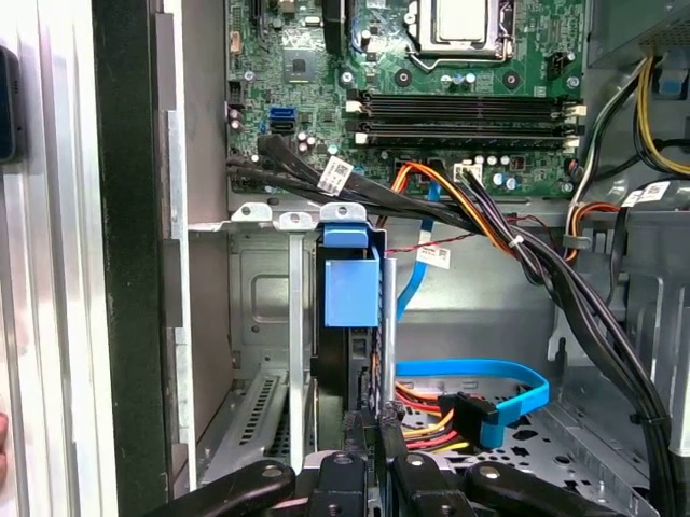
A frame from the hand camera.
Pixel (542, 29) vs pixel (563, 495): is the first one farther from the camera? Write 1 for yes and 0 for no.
1

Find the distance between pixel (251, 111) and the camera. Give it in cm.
29cm

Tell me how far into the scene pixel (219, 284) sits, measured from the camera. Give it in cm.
29cm

